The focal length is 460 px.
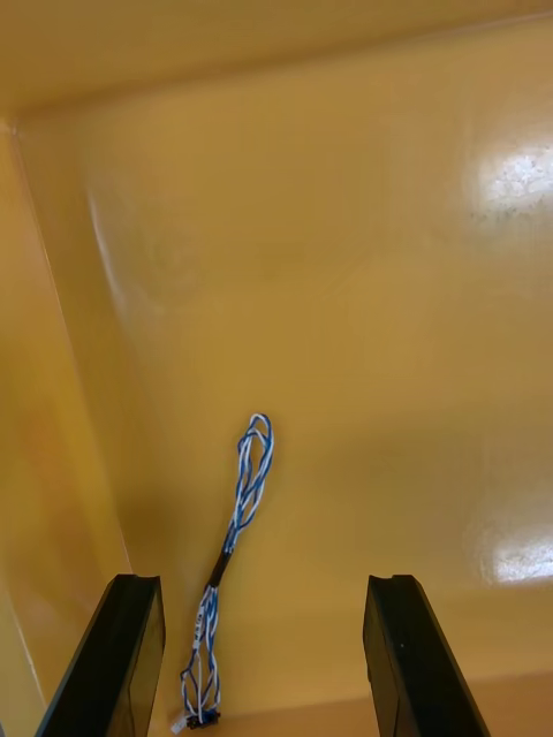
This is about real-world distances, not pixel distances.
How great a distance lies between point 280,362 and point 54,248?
93 mm

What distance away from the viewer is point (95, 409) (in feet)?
0.58

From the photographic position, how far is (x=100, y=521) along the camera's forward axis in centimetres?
17.8

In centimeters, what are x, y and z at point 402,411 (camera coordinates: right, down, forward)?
(5.3, 1.7, 17.8)

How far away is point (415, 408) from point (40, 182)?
0.16 metres

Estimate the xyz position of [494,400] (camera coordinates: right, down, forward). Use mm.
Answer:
(89, 13, 178)

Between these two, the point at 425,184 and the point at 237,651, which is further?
the point at 237,651

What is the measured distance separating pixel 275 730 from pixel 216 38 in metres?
0.27

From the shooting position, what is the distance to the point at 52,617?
138 mm

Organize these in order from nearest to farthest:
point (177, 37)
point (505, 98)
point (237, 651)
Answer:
point (177, 37), point (505, 98), point (237, 651)

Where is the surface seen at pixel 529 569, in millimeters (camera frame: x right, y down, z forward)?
(113, 87, 194)

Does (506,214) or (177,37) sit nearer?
(177,37)

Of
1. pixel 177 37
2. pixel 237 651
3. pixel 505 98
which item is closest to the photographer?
pixel 177 37

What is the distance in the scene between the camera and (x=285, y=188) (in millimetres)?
161

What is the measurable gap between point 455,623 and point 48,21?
0.26m

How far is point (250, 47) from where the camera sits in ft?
0.47

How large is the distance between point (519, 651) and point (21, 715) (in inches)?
7.91

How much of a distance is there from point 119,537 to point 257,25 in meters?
0.19

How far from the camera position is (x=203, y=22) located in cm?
13.0

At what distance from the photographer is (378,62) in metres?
0.15

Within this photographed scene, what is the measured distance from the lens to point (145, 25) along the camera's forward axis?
0.13m

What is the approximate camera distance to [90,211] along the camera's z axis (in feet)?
0.53
